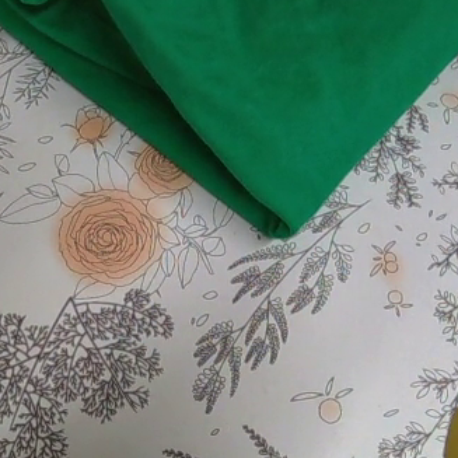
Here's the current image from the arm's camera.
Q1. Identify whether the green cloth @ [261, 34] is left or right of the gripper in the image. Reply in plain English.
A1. Aligning the TCP with the green cloth @ [261, 34] requires a shift to the right.

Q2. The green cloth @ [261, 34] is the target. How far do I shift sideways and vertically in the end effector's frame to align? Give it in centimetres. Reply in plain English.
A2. To center the green cloth @ [261, 34] on the tool axis, the gripper moves 3.9 centimetres right and 4.7 centimetres up.

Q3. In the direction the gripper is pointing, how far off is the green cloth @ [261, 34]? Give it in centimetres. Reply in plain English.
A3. In the gripper's forward direction, the gap from the tips to the green cloth @ [261, 34] measures 17.9 centimetres.

